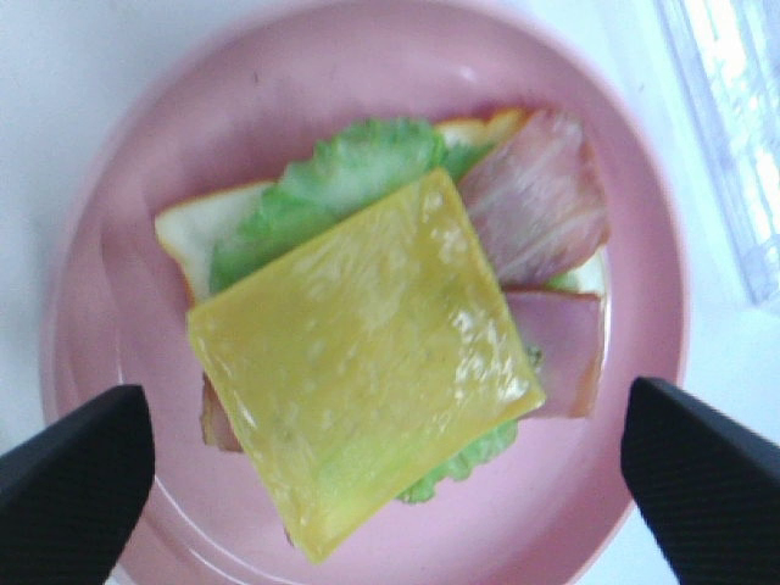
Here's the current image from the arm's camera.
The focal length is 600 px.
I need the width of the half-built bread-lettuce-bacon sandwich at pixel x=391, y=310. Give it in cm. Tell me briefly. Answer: The width across the half-built bread-lettuce-bacon sandwich at pixel x=391, y=310 works out to 13.8 centimetres.
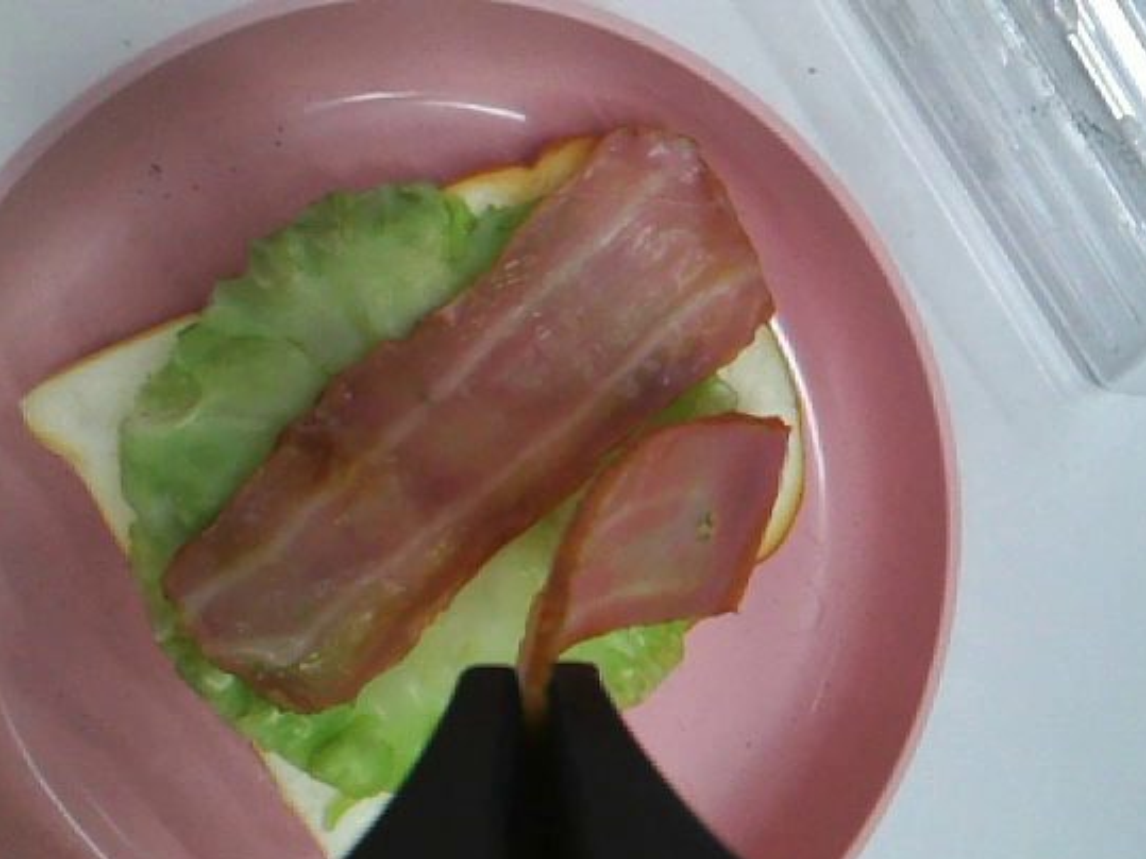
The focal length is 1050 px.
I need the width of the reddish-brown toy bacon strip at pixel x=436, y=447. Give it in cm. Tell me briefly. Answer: The width across the reddish-brown toy bacon strip at pixel x=436, y=447 works out to 4.1 centimetres.
